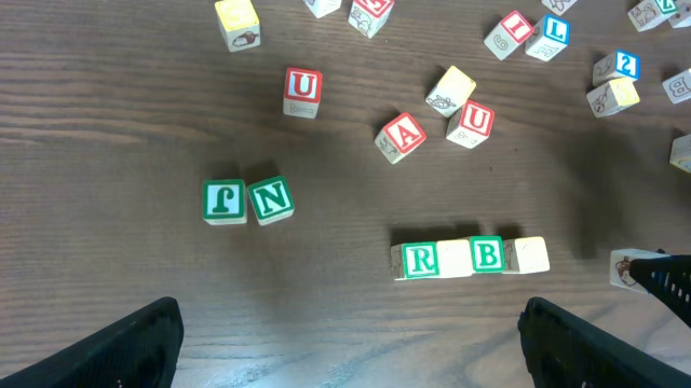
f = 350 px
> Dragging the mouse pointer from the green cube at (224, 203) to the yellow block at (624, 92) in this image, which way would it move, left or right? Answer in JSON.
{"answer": "right"}
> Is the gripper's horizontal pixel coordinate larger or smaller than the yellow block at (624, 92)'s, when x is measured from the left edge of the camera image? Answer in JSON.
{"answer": "smaller"}
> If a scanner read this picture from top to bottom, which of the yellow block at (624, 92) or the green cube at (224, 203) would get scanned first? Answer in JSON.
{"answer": "the yellow block"}
